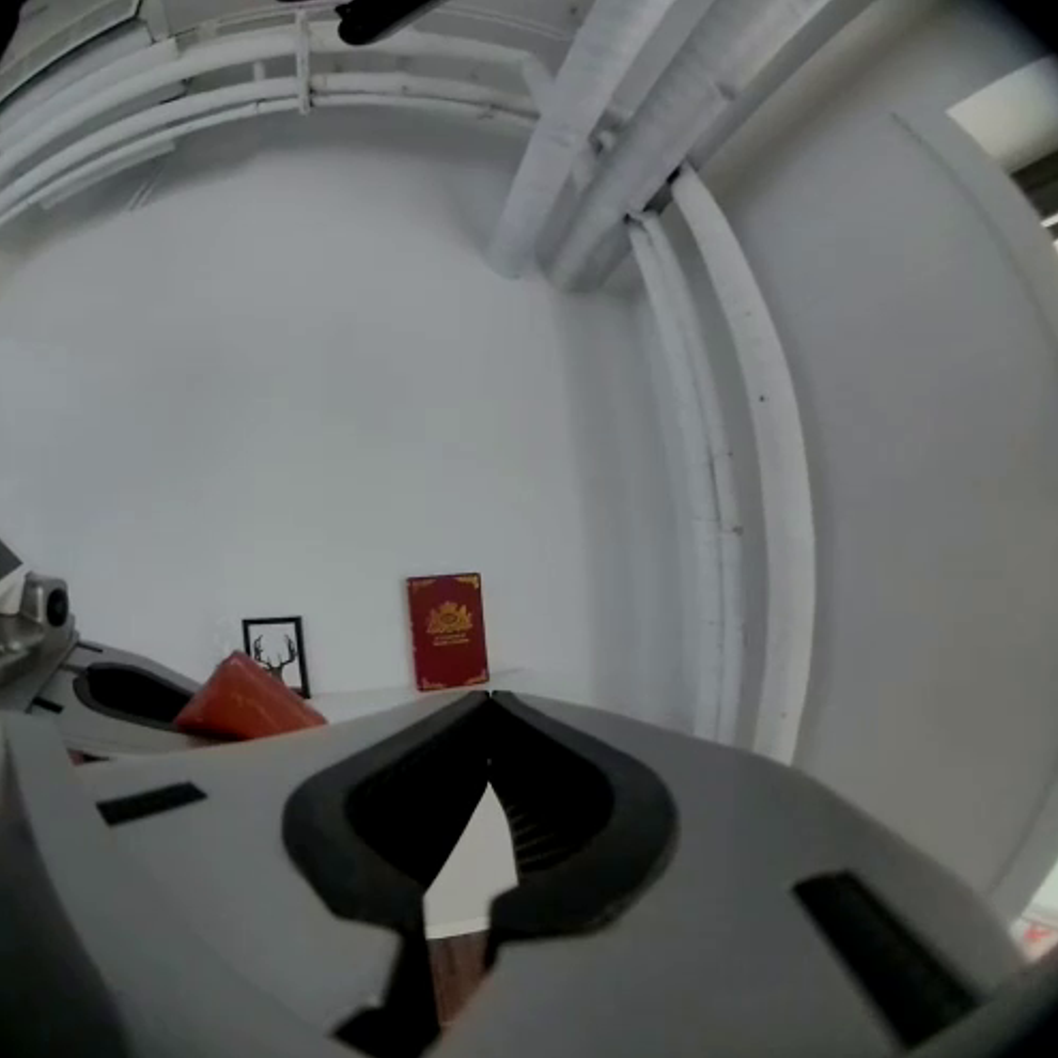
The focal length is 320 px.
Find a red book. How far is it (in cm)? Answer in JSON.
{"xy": [443, 608], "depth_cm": 74.9}
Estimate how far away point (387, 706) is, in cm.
64.3
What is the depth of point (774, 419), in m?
0.456
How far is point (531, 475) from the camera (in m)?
0.877
